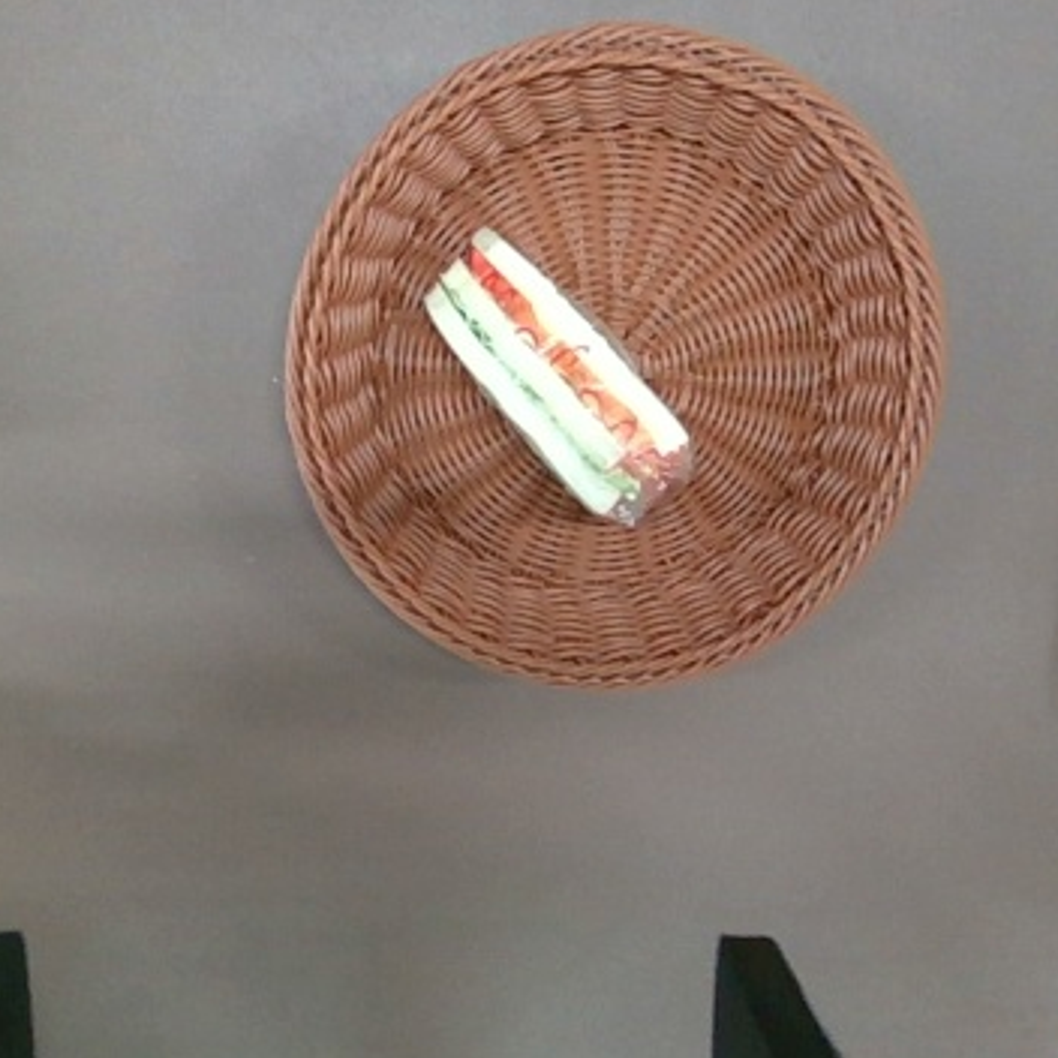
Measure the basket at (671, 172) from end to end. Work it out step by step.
True size ~ 29.2 cm
Opposite edges: (534, 678), (695, 34)
Apparent size = sqrt((695 - 534)**2 + (678 - 34)**2) = 664 px
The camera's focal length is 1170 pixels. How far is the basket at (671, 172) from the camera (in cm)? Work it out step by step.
Distance from the camera = focal length * true size / apparent size = 1170 * 29.2 / 664 = 51.5 cm
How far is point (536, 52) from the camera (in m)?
0.482
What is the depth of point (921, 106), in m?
0.541
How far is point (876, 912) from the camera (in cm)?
65.7
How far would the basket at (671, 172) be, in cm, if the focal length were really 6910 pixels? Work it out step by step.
Distance from the camera = focal length * true size / apparent size = 6910 * 29.2 / 664 = 303.9 cm
